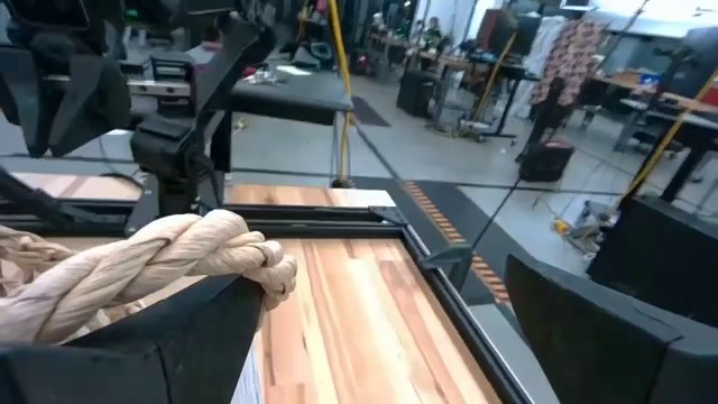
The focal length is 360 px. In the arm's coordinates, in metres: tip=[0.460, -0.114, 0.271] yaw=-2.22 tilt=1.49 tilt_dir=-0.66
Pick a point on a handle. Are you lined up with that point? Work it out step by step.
Handle: pixel (147, 269)
Going straight down, the gripper lands: below the image
Gap right in the image ≈ -0.058 m
Gap up in the image ≈ -0.026 m (measured parallel to the ground, though from here the point appears above the landing spot)
Image right, in the arm's axes = (cos(yaw), sin(yaw)) = (cos(-2.22), sin(-2.22)) = (-0.605, -0.797)
Image up, in the arm's axes = (-sin(yaw), cos(yaw)) = (0.797, -0.605)
Move = gap right × image right + gap up × image up = -0.058 × (-0.605, -0.797) + (-0.026) × (0.797, -0.605) = (0.014, 0.062) m
Goal = tip + move = (0.460, -0.114) + (0.014, 0.062) = (0.474, -0.052) m
Distance to move = √(0.014² + 0.062²) = 0.064 m
Lined up (within 0.02 m)? 0.064 ≥ 0.02, so no
